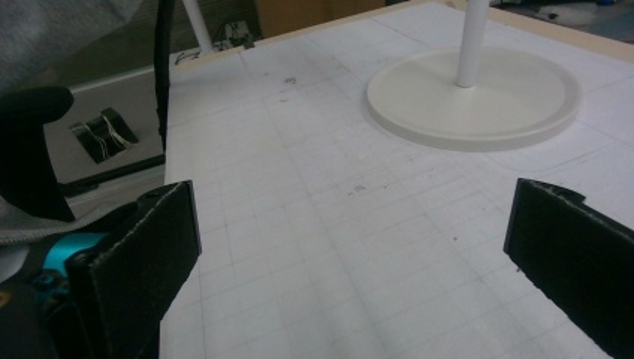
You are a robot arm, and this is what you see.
Question: Which one's further back, point x=594, y=162 or point x=405, y=97?
a) point x=405, y=97
b) point x=594, y=162
Answer: a

Question: Find the real distance, not the image one, between point x=405, y=97 and point x=295, y=238.
a) 0.385 m
b) 0.104 m
c) 0.200 m
Answer: c

Question: In the actual world, point x=254, y=331 is how far from point x=423, y=325?
a) 0.194 m
b) 0.097 m
Answer: b

Question: Find the distance between point x=350, y=201 and the camera.
a) 0.185 m
b) 0.259 m
Answer: b

Question: What's the depth to point x=601, y=120?
a) 0.611 m
b) 0.285 m
Answer: b

Question: Report the depth value at point x=295, y=238.
a) 0.485 m
b) 0.240 m
c) 0.982 m
Answer: b

Question: Let me know the depth of point x=423, y=325.
a) 0.179 m
b) 0.268 m
c) 0.081 m
d) 0.120 m
Answer: a

